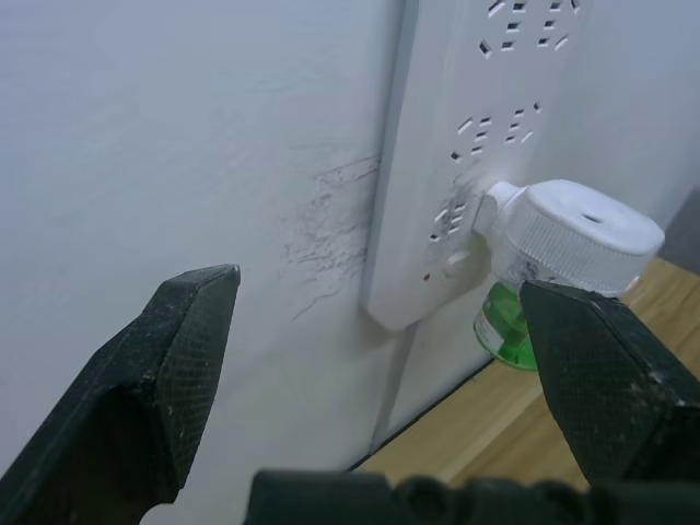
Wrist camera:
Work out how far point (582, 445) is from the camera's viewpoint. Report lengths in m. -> 0.078 m
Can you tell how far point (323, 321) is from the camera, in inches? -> 8.6 in
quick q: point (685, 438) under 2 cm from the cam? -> No
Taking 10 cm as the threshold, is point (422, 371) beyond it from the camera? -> Yes
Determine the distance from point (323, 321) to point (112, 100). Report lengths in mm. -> 137 mm
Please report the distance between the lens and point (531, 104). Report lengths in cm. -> 19.4 cm
